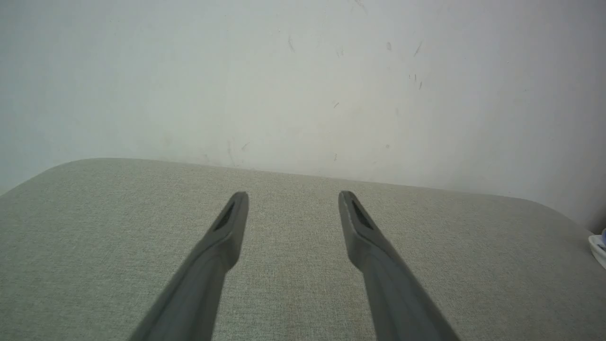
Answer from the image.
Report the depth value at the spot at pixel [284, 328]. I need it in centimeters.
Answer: 18.6 cm
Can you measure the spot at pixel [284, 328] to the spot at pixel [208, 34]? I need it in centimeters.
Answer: 50.3 cm
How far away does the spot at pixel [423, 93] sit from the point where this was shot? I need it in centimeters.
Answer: 52.6 cm
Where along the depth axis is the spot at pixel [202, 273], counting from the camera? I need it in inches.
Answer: 2.5 in
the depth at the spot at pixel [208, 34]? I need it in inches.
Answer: 17.9 in
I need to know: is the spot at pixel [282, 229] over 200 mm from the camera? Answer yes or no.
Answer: yes
